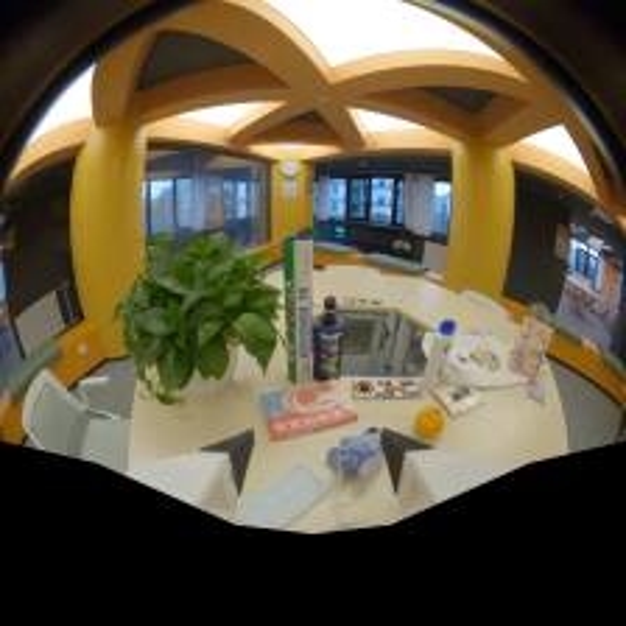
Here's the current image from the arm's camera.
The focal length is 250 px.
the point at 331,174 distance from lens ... 5.596 meters
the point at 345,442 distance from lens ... 0.417 meters
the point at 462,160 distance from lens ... 2.105 meters
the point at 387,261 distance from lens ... 3.498 meters
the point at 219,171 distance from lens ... 3.369 meters
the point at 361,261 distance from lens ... 3.812 meters
